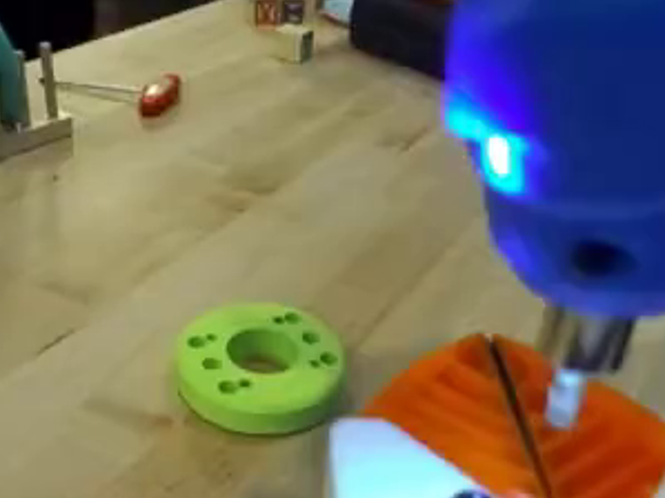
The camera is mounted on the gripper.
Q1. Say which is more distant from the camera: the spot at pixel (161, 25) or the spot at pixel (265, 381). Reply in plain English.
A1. Of the spot at pixel (161, 25) and the spot at pixel (265, 381), the one farther from the camera is the spot at pixel (161, 25).

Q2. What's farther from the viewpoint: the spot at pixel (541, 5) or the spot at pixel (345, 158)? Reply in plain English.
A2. Of the spot at pixel (541, 5) and the spot at pixel (345, 158), the camera is farther from the spot at pixel (345, 158).

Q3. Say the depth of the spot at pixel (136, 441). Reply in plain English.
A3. The camera depth at the spot at pixel (136, 441) is 0.377m.

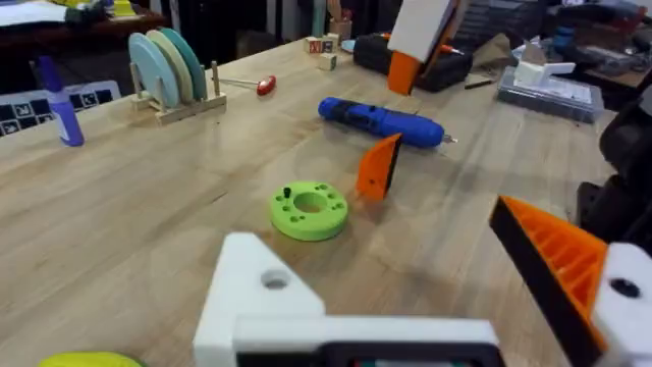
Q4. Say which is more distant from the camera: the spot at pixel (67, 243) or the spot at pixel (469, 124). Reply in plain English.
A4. Of the spot at pixel (67, 243) and the spot at pixel (469, 124), the one farther from the camera is the spot at pixel (469, 124).

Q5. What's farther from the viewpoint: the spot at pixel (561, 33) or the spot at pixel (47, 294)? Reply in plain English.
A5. Of the spot at pixel (561, 33) and the spot at pixel (47, 294), the camera is farther from the spot at pixel (561, 33).

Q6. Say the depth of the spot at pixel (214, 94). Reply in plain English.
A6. The camera depth at the spot at pixel (214, 94) is 0.677m.

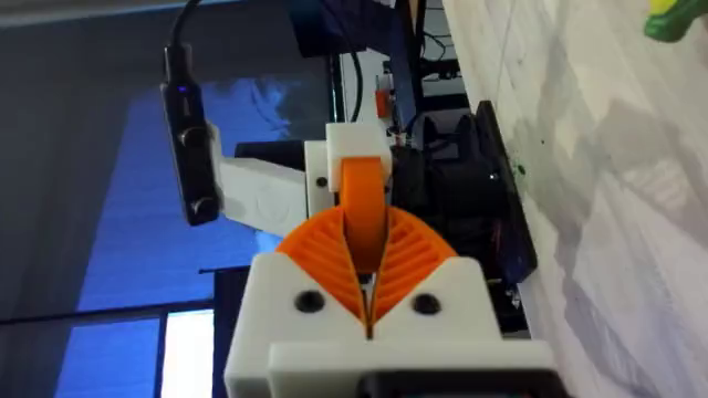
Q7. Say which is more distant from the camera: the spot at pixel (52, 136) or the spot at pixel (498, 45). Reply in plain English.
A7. Of the spot at pixel (52, 136) and the spot at pixel (498, 45), the one farther from the camera is the spot at pixel (52, 136).

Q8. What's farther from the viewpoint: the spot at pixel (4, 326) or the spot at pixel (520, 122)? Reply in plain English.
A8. Of the spot at pixel (4, 326) and the spot at pixel (520, 122), the camera is farther from the spot at pixel (4, 326).

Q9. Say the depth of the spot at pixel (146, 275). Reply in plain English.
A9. The camera depth at the spot at pixel (146, 275) is 2.773m.

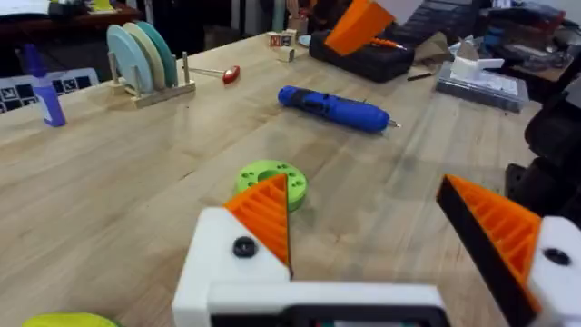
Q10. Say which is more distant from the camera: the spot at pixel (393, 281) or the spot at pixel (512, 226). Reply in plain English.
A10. Of the spot at pixel (393, 281) and the spot at pixel (512, 226), the one farther from the camera is the spot at pixel (393, 281).

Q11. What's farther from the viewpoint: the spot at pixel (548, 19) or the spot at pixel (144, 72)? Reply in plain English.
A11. Of the spot at pixel (548, 19) and the spot at pixel (144, 72), the camera is farther from the spot at pixel (548, 19).

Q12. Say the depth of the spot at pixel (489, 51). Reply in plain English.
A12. The camera depth at the spot at pixel (489, 51) is 1.240m.

